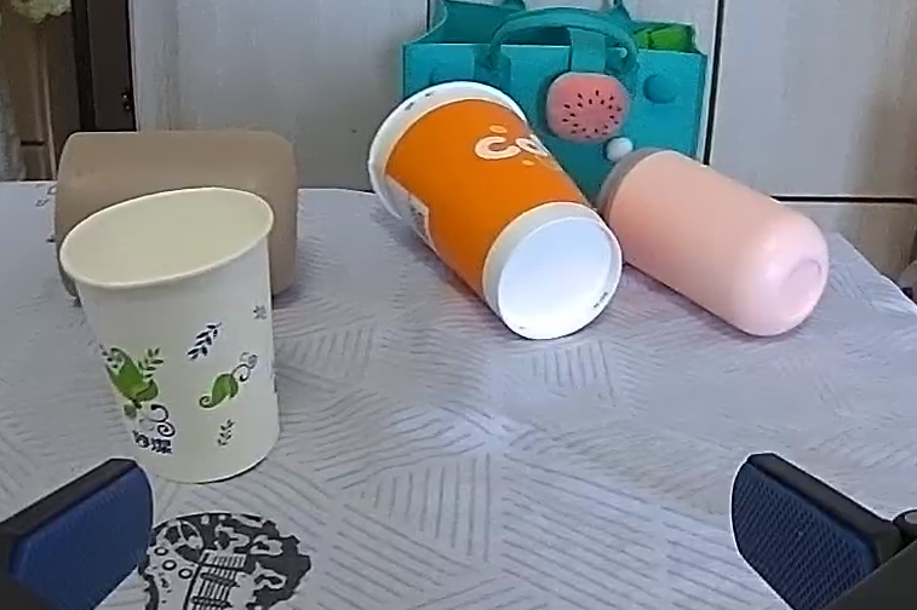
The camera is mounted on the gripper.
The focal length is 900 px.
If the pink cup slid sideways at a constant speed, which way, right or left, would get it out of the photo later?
left

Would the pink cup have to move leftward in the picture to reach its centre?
yes

